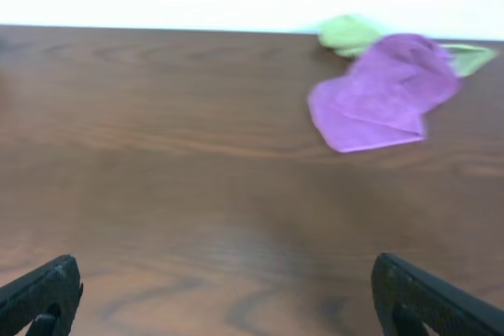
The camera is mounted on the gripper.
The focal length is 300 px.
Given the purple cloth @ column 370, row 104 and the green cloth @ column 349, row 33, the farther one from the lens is the green cloth.
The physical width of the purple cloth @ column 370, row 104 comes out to 6 inches.
